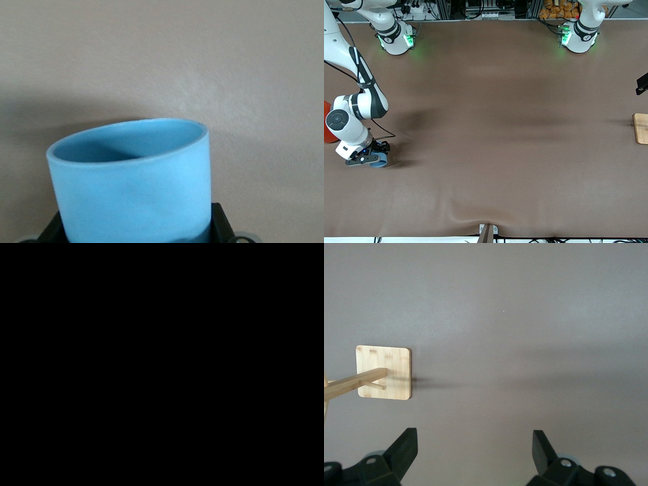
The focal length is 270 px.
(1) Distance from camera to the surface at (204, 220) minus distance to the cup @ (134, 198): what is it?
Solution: 0.023 meters
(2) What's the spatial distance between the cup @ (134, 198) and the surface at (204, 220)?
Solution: 0.042 meters
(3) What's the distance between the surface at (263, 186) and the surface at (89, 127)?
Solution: 0.138 meters
